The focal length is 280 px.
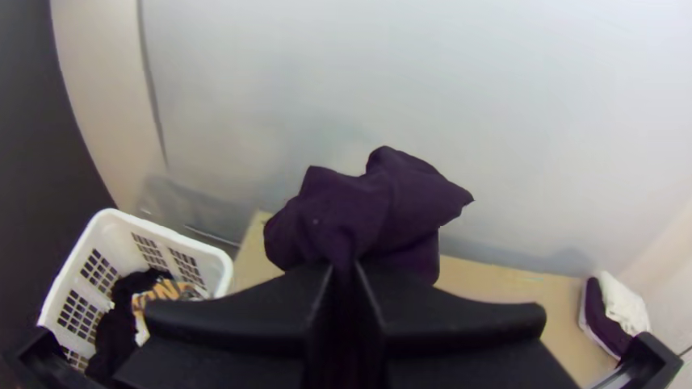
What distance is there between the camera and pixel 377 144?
0.575 metres

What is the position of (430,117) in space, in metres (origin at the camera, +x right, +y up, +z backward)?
(0.166, 0.150, -0.513)

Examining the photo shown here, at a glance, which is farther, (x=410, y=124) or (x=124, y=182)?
(x=124, y=182)

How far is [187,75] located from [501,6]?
0.655m

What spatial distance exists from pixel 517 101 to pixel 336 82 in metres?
0.356

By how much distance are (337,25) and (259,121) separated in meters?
0.277

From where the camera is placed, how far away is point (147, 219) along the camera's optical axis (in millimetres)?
1038

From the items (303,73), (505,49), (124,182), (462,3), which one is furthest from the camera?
(124,182)

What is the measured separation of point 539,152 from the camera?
0.507 meters

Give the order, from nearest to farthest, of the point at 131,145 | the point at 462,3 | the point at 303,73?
the point at 462,3, the point at 303,73, the point at 131,145

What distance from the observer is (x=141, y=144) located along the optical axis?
70.9 cm

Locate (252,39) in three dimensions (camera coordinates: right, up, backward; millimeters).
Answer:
(-179, 297, -455)

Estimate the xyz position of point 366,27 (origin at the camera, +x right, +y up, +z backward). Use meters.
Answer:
(0.035, 0.284, -0.413)

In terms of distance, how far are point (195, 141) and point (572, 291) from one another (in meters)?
1.151

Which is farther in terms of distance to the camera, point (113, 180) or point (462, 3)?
point (113, 180)

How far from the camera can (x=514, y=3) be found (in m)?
0.320

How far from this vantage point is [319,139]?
1.944ft

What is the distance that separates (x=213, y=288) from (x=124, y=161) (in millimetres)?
658

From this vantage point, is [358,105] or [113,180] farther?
[113,180]

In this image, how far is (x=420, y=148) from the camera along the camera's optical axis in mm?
566

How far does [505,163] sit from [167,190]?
1029 millimetres

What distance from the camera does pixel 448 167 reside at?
1.921ft

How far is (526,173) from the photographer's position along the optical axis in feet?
1.811
